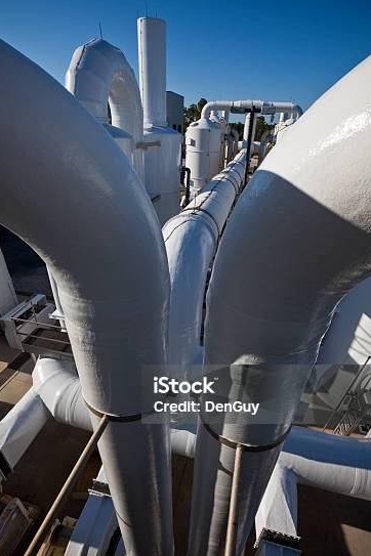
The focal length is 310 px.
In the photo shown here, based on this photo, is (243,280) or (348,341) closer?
(243,280)

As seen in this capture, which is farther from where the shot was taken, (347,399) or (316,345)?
(347,399)

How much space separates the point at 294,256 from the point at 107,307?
0.75m

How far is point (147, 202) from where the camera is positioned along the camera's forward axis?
4.20ft

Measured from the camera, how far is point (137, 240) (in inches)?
46.5

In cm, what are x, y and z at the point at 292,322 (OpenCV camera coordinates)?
(41, 17, 118)

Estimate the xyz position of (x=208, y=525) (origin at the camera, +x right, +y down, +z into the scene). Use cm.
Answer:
(17, 181, 218)

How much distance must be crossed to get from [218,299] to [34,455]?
4.75 metres

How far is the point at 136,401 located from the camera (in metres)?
1.62

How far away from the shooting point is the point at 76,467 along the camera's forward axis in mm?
1303

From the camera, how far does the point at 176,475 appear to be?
438cm

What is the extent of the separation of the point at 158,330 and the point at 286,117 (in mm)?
26839

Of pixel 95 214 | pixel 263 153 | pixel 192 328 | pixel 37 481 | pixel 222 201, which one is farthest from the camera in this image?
pixel 263 153

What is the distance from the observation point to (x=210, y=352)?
1517mm

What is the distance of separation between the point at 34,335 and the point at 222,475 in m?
3.98

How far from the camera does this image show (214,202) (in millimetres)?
5949

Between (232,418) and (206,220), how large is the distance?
3.45 metres

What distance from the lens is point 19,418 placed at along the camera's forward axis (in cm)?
365

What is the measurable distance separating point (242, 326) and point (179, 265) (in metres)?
2.34

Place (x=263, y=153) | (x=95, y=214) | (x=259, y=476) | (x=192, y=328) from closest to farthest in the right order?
(x=95, y=214)
(x=259, y=476)
(x=192, y=328)
(x=263, y=153)

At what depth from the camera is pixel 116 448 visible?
1799 millimetres

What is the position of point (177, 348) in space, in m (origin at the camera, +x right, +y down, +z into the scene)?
(-0.09, 0.80, 3.47)

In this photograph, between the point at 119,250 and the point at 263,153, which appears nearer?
the point at 119,250
